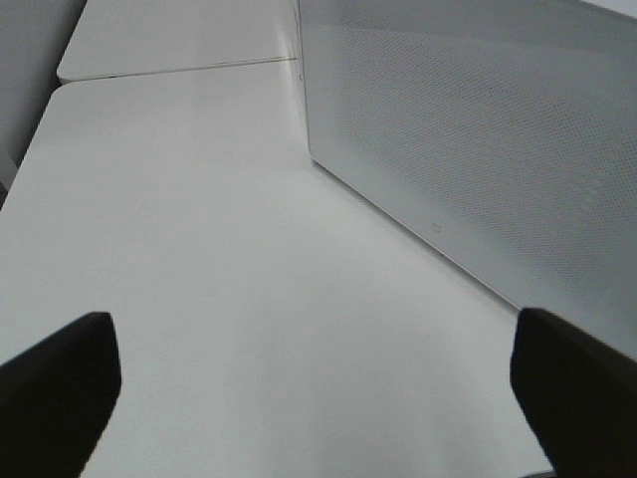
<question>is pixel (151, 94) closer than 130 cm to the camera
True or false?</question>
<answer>True</answer>
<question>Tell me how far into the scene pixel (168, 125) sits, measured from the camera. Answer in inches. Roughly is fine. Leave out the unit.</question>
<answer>23</answer>
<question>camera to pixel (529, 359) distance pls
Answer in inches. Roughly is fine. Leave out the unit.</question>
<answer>4</answer>
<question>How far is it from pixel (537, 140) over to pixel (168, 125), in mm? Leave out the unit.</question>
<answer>425</answer>
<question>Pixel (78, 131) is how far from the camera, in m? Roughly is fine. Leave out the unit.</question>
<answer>0.58</answer>
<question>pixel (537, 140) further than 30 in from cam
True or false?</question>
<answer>False</answer>
